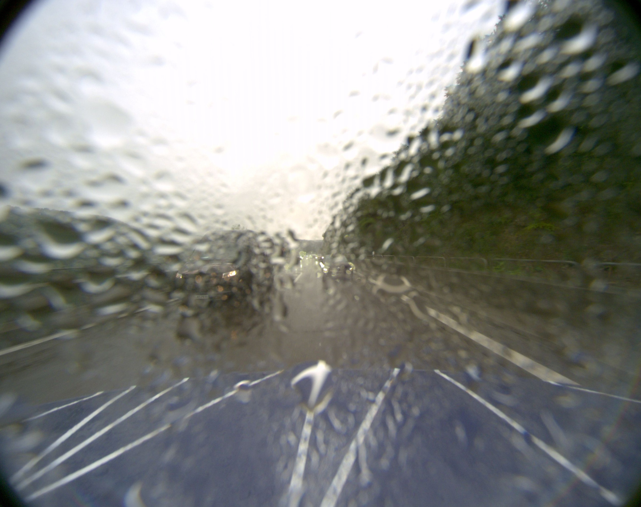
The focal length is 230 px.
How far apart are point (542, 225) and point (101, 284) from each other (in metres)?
26.4

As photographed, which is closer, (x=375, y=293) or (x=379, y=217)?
(x=375, y=293)

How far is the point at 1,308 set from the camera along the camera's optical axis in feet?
15.8

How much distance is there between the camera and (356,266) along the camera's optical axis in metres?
23.0

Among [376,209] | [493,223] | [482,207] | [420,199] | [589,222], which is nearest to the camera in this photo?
[589,222]

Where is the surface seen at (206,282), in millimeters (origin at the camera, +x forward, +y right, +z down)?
(6546, -3366, 760)

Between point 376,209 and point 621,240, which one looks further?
point 376,209

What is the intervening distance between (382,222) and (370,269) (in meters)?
23.6

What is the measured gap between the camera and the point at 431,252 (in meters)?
28.3

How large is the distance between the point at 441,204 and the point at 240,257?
112 feet

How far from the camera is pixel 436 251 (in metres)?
27.1

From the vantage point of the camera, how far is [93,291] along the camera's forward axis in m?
6.73

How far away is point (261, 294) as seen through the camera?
31.1 ft

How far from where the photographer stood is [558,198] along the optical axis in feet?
69.0

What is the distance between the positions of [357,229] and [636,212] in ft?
131

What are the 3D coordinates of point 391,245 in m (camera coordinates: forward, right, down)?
(34.57, 10.66, -1.65)

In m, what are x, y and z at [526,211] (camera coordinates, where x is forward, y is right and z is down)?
(21.12, 19.22, -4.17)

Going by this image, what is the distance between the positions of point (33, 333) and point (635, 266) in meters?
23.8

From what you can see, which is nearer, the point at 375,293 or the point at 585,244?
the point at 375,293

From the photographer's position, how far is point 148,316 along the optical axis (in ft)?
21.1

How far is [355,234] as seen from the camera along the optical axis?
1743 inches

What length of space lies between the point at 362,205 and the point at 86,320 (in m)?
48.3

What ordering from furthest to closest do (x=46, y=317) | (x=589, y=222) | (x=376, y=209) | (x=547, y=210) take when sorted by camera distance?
1. (x=376, y=209)
2. (x=547, y=210)
3. (x=589, y=222)
4. (x=46, y=317)
